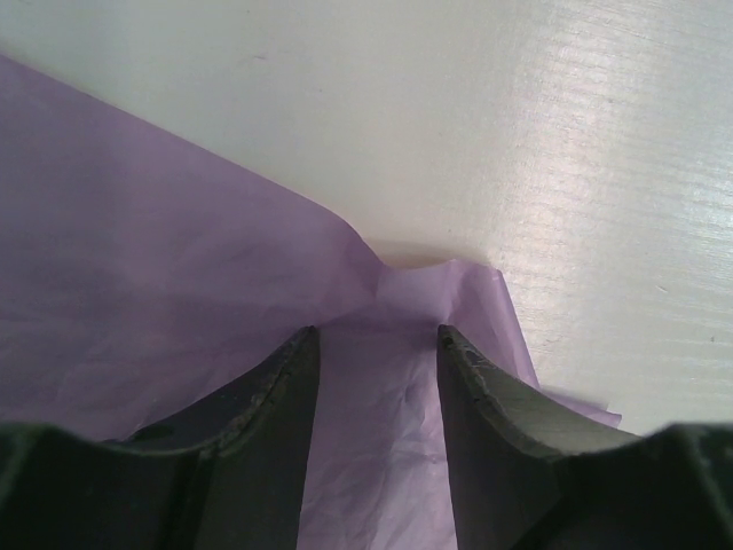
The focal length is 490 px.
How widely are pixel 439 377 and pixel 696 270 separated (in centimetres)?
9.1

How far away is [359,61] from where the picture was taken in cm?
12.5

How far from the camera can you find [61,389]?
14.8 cm

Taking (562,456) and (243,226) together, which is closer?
(562,456)

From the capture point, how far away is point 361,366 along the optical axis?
0.153 metres

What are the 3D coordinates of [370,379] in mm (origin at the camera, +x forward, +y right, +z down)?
(154, 1, 33)

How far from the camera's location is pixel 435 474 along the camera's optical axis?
0.540 ft

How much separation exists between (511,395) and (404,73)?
85 millimetres

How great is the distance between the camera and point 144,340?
14.7cm

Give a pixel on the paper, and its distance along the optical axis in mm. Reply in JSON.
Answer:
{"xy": [99, 264], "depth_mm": 138}

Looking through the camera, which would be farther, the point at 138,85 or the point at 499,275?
the point at 499,275

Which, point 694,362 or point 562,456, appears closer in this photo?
point 562,456

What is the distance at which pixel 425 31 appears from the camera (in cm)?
12.4

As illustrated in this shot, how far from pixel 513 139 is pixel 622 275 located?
0.188 feet

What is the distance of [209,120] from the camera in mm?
128

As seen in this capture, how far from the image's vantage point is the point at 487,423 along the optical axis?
77mm

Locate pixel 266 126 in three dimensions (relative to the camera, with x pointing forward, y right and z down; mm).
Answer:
(130, -26, -39)

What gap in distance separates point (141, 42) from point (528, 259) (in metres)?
0.119
